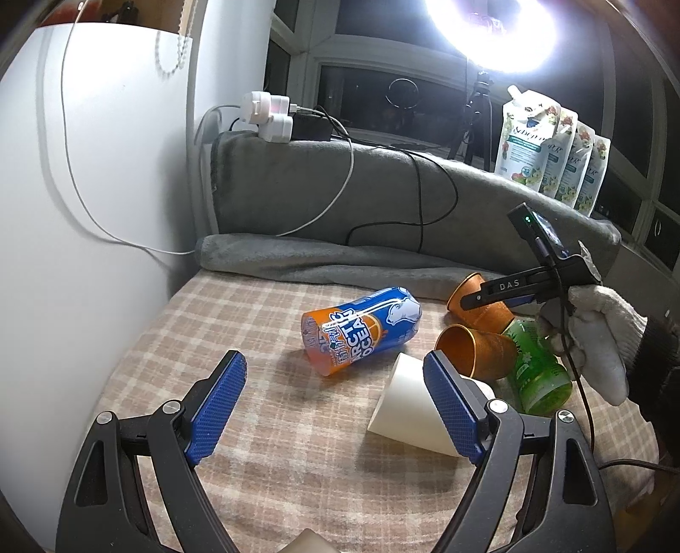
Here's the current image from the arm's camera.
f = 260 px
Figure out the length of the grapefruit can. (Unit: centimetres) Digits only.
13.0
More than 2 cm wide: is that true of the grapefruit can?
Yes
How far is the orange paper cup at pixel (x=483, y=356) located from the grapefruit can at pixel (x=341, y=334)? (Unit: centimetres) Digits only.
14.0
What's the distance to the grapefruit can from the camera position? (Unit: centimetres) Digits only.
23.1
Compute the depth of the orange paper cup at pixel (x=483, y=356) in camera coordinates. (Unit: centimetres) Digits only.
21.7
